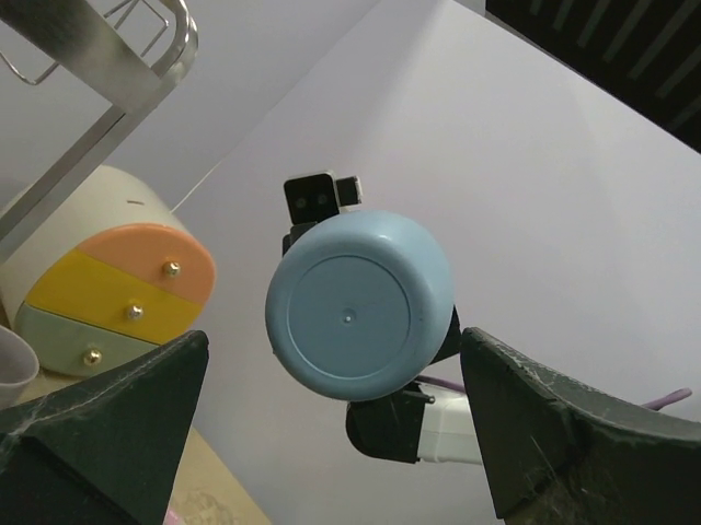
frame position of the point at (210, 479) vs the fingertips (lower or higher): Lower.
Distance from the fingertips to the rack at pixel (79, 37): 18.7 cm.
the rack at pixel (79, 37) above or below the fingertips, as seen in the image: Above.
